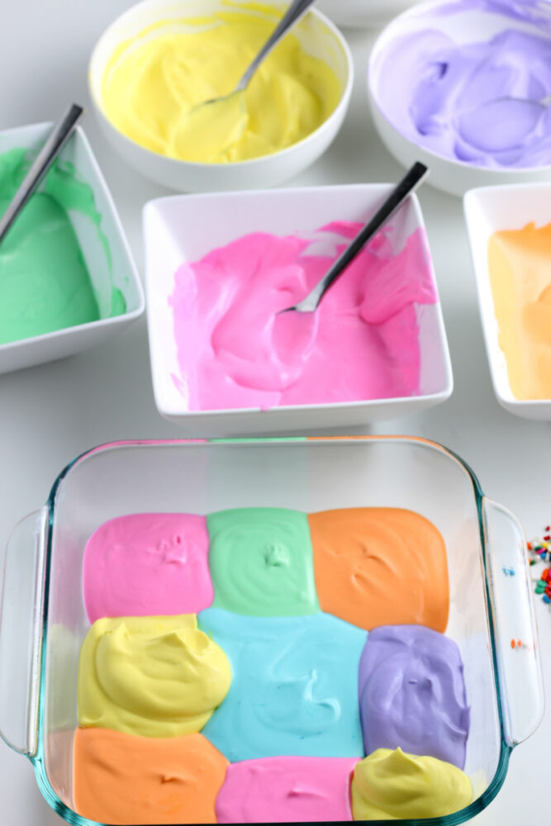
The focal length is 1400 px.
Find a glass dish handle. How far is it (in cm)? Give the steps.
Position in the image: (512, 622)
Opposite edges: (500, 505), (524, 738)
Apparent span = sqrt((524 - 500)^2 + (738 - 505)^2) = 234 px
Real span ≈ 9.7 cm
Distance = focal length * real span / apparent span = 1400 * 9.7 / 234 = 58.0 cm
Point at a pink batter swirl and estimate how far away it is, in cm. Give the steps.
Position in the image: (298, 341)
Opposite edges: (177, 339), (434, 301)
Apparent span = sqrt((434 - 177)^2 + (339 - 301)^2) = 260 px
Real span ≈ 12.2 cm
Distance = focal length * real span / apparent span = 1400 * 12.2 / 260 = 65.7 cm
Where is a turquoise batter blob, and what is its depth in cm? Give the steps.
Position in the image: (287, 685)
Opposite edges: (198, 614), (363, 752)
Apparent span = sqrt((363 - 198)^2 + (752 - 614)^2) = 215 px
Real span ≈ 9.0 cm
Distance = focal length * real span / apparent span = 1400 * 9.0 / 215 = 58.6 cm
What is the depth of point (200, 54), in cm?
73.7
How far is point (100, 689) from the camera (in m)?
0.58
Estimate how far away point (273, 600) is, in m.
0.61
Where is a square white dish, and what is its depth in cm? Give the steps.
Position in the image: (275, 216)
Opposite edges: (144, 226), (446, 397)
Apparent span = sqrt((446 - 144)^2 + (397 - 226)^2) = 347 px
Real span ≈ 16.3 cm
Distance = focal length * real span / apparent span = 1400 * 16.3 / 347 = 65.8 cm
